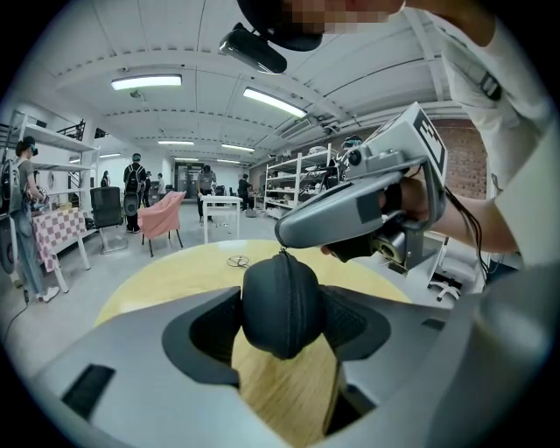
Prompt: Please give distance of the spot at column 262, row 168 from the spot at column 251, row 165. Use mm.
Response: 695 mm

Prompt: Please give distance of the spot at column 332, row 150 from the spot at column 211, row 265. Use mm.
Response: 2834 mm

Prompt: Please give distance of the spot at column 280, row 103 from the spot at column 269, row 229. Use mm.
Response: 2704 mm

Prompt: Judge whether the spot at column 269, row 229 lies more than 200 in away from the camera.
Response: no

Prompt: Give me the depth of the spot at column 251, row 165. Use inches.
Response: 224.4 in

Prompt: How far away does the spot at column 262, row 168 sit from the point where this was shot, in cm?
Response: 541.0 cm

